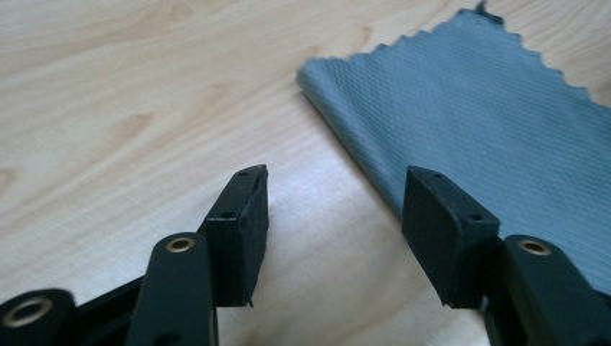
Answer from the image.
Estimate how far from the lens the cloth near (x=489, y=108) is. Report lengths in cm. 14.1 cm
How far is the spot at pixel (x=172, y=254) from me, looking through this camera, in cm? 6.2 cm
what is distance of the spot at pixel (x=362, y=255) to the camera
Report lengths in cm. 10.5 cm
is the spot at pixel (x=532, y=52) nearer to camera compared to the spot at pixel (x=539, y=157) no
which is nearer, the spot at pixel (x=32, y=121) or the spot at pixel (x=394, y=323) the spot at pixel (x=394, y=323)
How far is the spot at pixel (x=345, y=35) from me, looking through this camera, in cm? 16.0 cm
